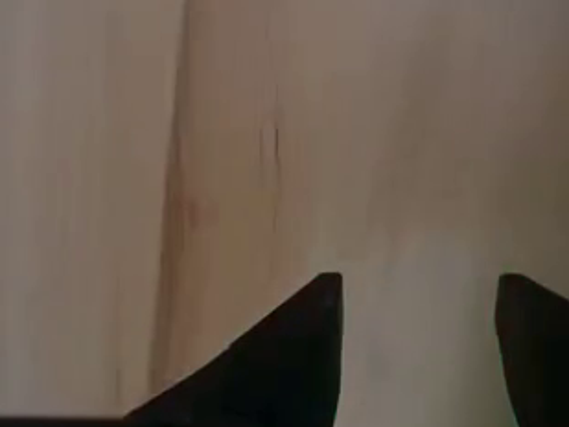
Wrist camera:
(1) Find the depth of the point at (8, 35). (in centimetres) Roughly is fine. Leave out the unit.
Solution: 18
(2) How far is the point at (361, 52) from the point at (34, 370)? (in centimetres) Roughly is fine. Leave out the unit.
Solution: 15
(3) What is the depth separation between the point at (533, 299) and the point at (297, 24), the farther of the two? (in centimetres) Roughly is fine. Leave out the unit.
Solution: 8
